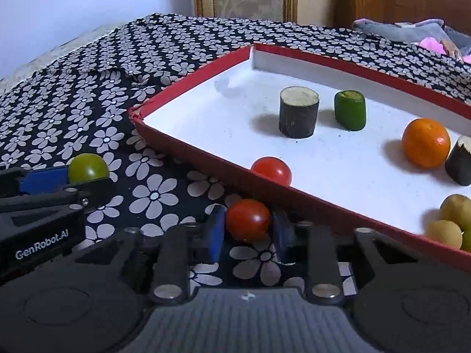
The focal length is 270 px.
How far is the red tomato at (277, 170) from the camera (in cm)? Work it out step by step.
Real span ≈ 2.5 cm
Opposite edges: (256, 160), (291, 177)
Span in pixels = √((291 - 256)² + (177 - 160)²) = 39 px
Distance from the camera = focal length · real span / span in pixels = 270 · 2.5 / 39 = 17.3 cm
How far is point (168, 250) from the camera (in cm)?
7.5
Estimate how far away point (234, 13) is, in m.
0.92
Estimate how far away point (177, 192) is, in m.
0.19
